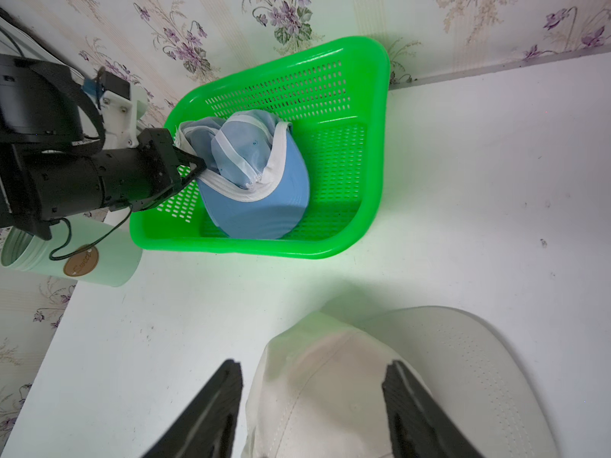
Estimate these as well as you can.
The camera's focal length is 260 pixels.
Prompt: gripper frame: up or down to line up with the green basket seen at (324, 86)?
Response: up

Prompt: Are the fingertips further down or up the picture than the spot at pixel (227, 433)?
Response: up

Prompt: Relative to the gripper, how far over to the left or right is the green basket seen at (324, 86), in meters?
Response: right: 0.020 m

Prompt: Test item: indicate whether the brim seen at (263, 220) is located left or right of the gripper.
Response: left

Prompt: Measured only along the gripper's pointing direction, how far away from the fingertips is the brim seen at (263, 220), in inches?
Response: around 11.4 in

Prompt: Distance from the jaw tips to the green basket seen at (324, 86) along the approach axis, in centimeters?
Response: around 35.0 cm

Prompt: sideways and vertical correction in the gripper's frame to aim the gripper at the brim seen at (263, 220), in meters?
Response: left: 0.070 m, then down: 0.077 m

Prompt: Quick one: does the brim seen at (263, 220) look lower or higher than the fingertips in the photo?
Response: higher

